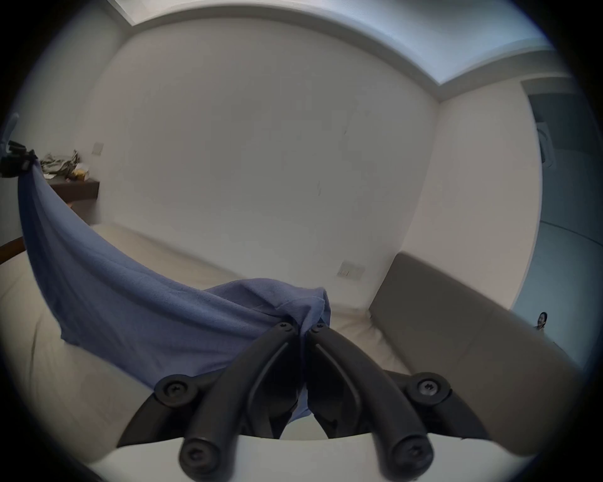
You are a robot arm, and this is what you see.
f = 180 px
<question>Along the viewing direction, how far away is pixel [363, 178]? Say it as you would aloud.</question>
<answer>nine hundred eighty-five millimetres</answer>
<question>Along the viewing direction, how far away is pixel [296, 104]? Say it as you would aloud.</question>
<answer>eight hundred thirty-five millimetres</answer>
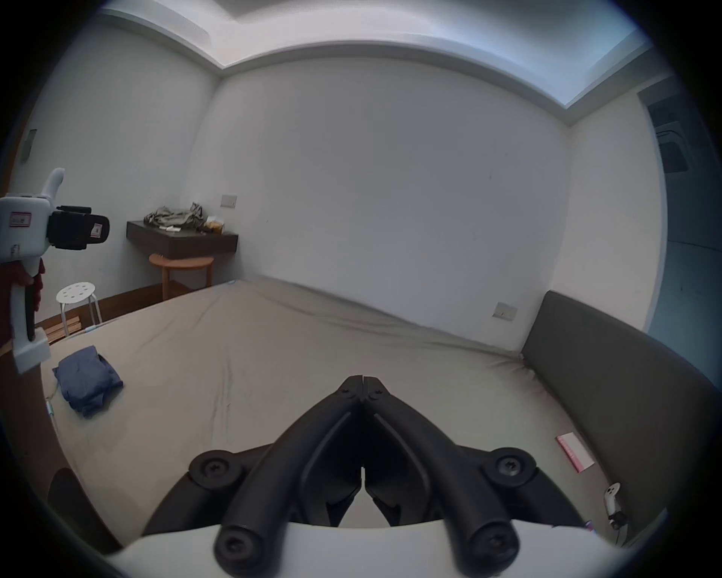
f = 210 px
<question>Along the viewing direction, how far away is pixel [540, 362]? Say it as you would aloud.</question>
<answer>nine hundred fifty-one millimetres</answer>
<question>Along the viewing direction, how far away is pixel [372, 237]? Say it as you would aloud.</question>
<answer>one thousand two hundred eighty-nine millimetres</answer>
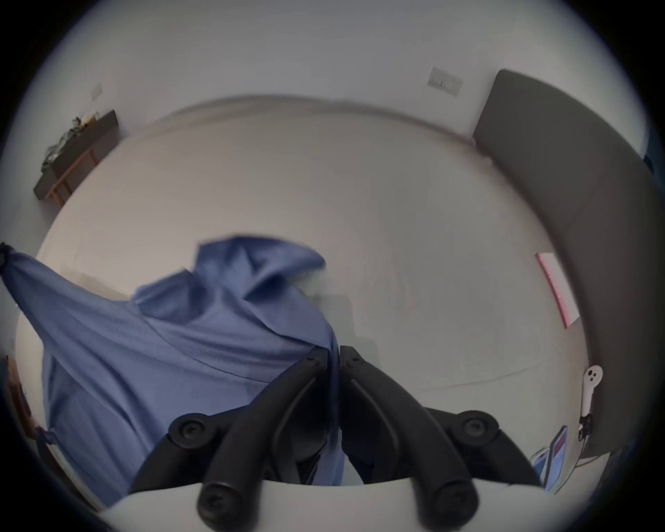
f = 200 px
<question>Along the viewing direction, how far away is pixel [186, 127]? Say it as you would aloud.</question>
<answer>four hundred seventy-eight millimetres</answer>
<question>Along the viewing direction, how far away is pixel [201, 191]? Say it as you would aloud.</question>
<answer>two hundred eighty-one millimetres</answer>
